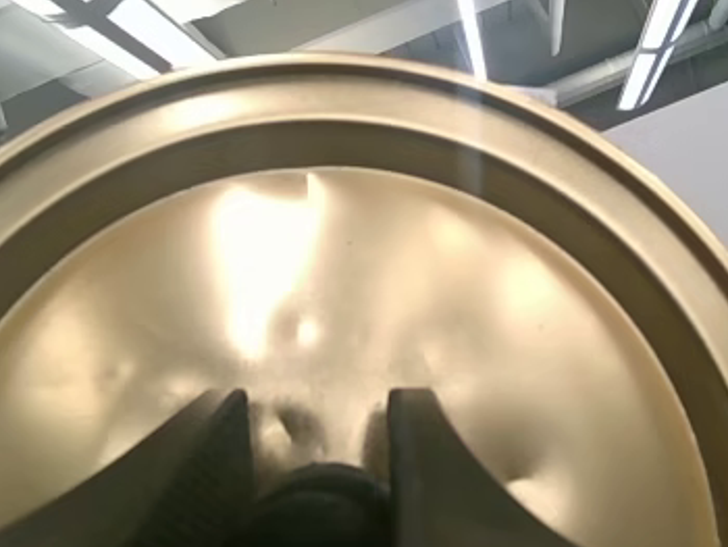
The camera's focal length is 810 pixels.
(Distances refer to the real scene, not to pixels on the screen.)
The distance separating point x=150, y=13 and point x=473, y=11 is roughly 1.86 meters.
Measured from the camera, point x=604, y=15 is 3.92 meters away.
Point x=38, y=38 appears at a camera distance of 2.62 meters.
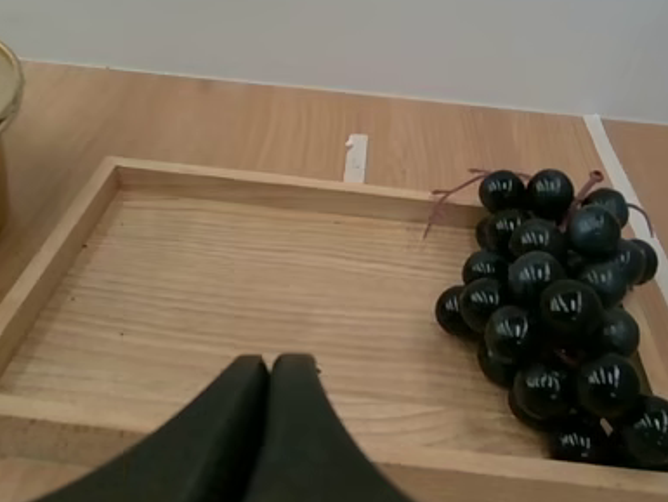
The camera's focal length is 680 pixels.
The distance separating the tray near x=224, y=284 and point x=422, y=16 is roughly 0.24 meters.
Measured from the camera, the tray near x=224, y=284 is 0.31 meters away.
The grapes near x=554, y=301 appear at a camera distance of 0.23 meters.
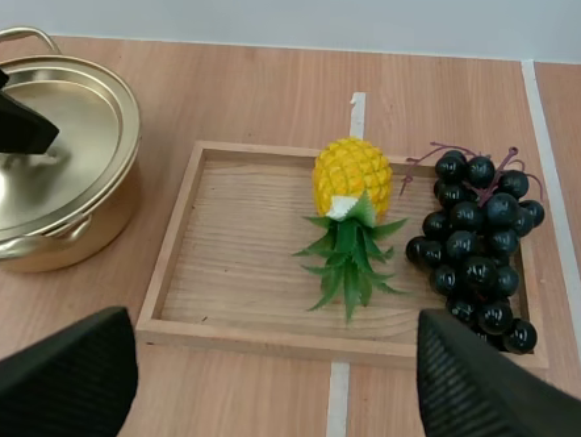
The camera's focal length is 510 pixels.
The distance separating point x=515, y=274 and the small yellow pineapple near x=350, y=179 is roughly 0.12 meters.
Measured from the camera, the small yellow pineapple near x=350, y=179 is 0.34 meters away.
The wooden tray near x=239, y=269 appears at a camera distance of 0.37 meters.
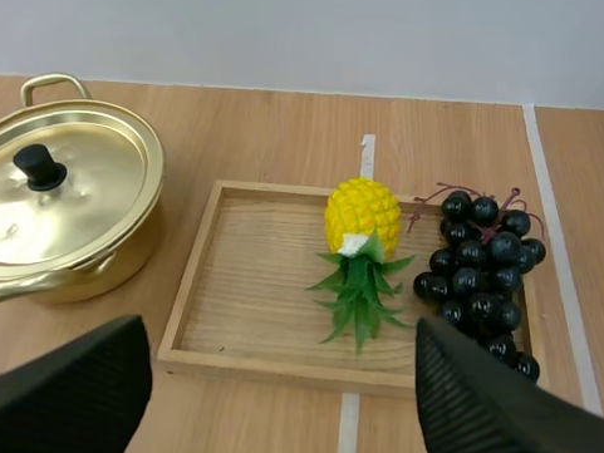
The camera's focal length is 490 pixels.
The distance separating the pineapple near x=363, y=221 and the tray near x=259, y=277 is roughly 0.10 meters.
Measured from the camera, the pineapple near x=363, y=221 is 0.34 meters away.
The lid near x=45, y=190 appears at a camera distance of 0.36 meters.
